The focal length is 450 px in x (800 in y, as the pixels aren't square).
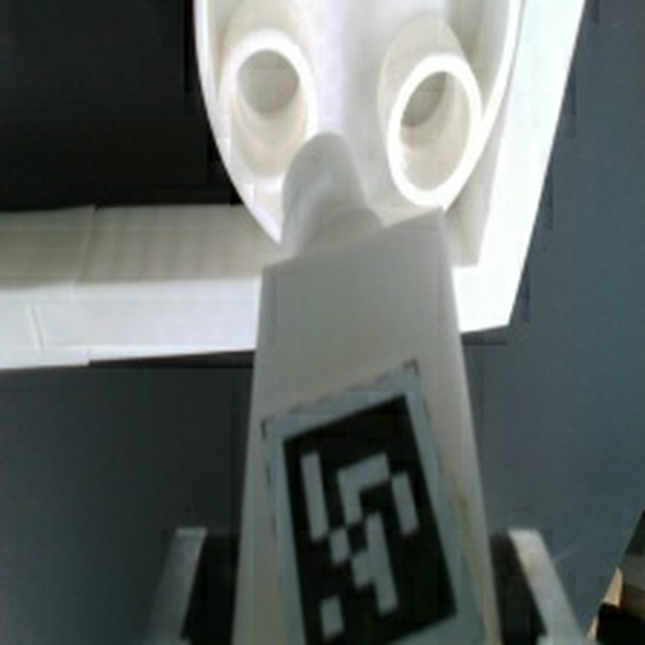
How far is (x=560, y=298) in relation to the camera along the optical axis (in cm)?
23.0

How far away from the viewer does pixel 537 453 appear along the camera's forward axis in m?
0.272

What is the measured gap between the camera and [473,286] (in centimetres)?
18.5

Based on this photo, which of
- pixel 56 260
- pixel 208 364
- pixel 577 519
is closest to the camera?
pixel 56 260

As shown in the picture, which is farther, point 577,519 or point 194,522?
point 577,519

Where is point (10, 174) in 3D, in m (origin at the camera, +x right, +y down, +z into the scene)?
(-0.121, -0.031, 0.174)

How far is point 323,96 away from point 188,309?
68 mm

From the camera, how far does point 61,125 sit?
0.170 meters

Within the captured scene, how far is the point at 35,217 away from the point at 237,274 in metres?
0.082

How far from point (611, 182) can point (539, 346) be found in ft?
0.186

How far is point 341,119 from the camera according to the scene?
174 millimetres

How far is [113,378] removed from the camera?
0.215m

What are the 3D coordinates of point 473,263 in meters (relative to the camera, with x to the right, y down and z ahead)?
(0.058, -0.012, 0.181)

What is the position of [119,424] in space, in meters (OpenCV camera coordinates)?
(-0.103, 0.030, 0.226)

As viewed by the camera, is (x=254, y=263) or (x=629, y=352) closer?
(x=254, y=263)

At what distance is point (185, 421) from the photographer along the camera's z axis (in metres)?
0.230

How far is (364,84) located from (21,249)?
132 mm

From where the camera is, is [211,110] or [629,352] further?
[629,352]

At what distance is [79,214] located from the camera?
18.1 centimetres

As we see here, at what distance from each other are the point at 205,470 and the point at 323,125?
0.425ft

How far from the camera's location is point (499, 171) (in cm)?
16.6

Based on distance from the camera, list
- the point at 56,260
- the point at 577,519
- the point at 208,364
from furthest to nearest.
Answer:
the point at 577,519, the point at 208,364, the point at 56,260

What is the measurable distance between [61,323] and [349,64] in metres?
0.117
